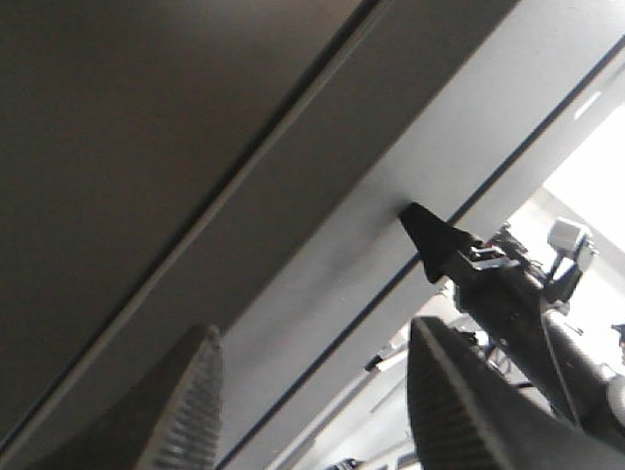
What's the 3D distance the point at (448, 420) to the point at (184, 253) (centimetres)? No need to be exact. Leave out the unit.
16
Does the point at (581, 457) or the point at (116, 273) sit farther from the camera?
point at (116, 273)
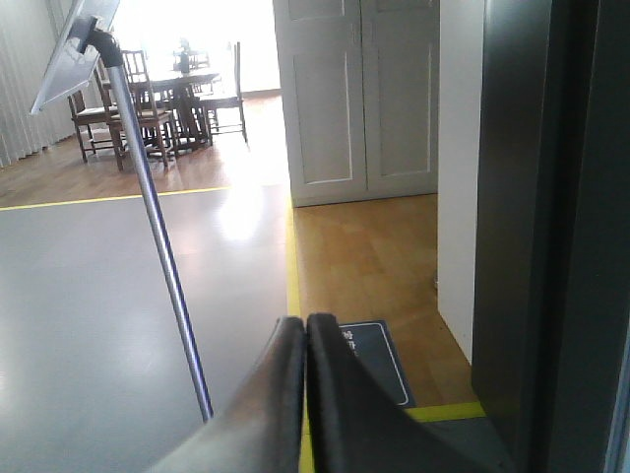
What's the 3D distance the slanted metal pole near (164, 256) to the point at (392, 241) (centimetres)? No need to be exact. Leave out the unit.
161
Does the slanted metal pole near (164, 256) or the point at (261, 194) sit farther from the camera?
point at (261, 194)
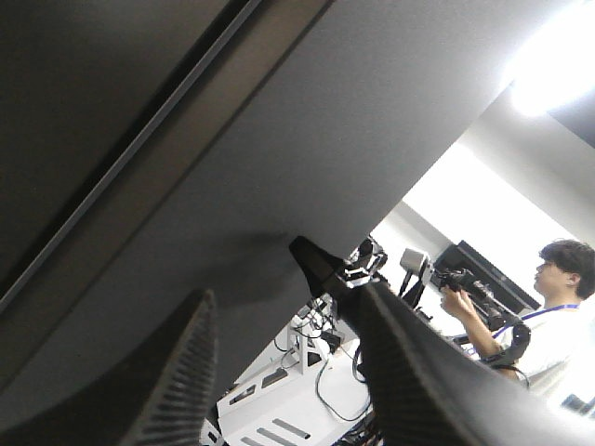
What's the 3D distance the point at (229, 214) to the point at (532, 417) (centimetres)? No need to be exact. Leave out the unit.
47
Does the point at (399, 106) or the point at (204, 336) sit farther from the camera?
point at (399, 106)
